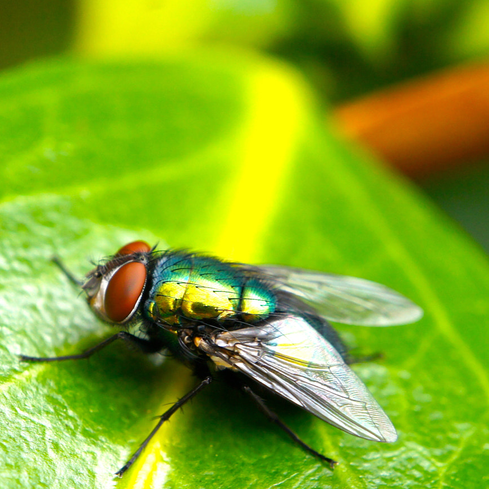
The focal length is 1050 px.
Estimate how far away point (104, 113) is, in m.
0.032
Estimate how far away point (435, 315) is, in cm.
3.1
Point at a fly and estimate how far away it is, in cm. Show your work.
Location: (248, 330)
Opposite edges: (58, 264), (389, 420)
Span in the image = sqrt((389 - 58)**2 + (420 - 264)**2) = 366 px
Real span ~ 1.1 cm
Depth = focal length * real span / span in the image = 1050 * 1.1 / 366 = 3.2 cm
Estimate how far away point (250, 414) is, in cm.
2.9
